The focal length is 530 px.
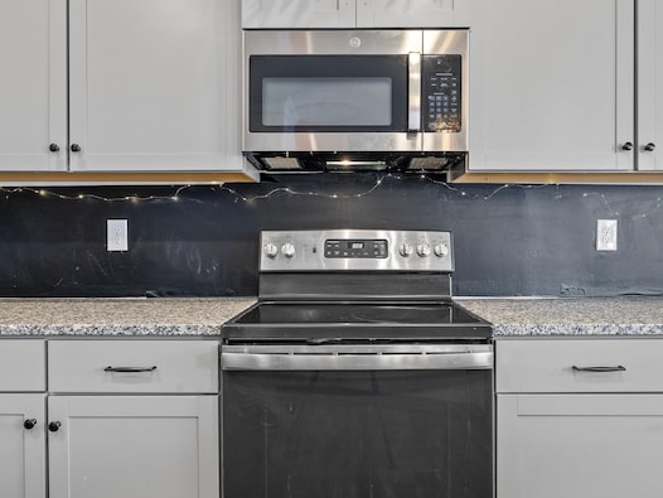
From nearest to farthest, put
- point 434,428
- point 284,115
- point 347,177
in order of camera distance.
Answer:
point 434,428 < point 284,115 < point 347,177

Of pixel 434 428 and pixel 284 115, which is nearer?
pixel 434 428

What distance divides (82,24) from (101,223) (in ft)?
2.41

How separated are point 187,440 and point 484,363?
84 centimetres

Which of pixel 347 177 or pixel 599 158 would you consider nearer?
pixel 599 158

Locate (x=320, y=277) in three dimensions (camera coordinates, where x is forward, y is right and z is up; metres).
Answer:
(1.95, -0.04, -0.11)

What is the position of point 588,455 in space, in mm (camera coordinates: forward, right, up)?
(1449, 707, -569)

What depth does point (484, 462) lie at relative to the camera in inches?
56.9

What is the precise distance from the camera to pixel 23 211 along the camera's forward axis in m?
2.13

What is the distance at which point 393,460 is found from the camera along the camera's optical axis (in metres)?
1.45

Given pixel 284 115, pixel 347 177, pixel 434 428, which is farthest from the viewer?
pixel 347 177

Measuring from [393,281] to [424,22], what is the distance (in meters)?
0.89

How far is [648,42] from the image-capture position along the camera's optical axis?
65.2 inches

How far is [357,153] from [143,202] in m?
0.91

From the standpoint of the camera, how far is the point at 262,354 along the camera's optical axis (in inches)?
57.1

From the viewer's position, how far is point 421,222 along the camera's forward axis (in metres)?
2.04

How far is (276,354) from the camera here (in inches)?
57.1

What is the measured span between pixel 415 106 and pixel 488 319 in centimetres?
70

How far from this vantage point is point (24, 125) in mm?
1784

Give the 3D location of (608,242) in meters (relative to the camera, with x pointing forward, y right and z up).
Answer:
(2.01, 1.07, 0.02)

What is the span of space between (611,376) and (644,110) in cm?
86

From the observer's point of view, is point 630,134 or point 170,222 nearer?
point 630,134

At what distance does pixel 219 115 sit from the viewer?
1748 mm
